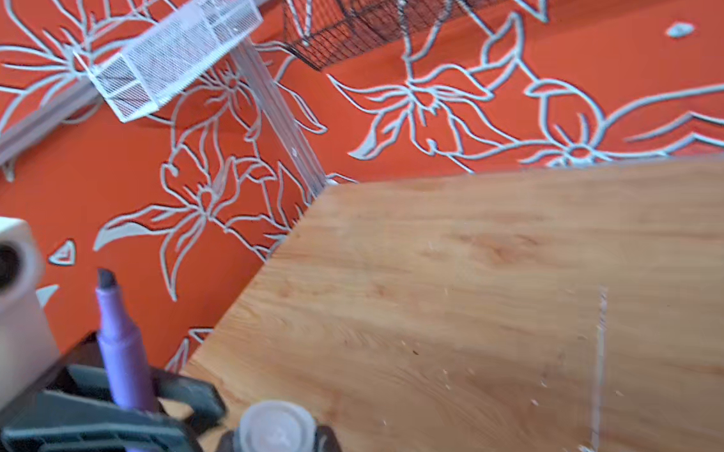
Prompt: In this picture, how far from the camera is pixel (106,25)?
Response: 0.626m or so.

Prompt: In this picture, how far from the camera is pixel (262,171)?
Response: 0.880m or so.

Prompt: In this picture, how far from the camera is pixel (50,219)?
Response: 0.570m or so.

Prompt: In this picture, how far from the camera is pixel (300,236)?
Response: 0.841m or so.

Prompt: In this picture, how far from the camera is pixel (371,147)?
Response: 0.850m or so.

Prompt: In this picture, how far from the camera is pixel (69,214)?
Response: 0.590m or so.

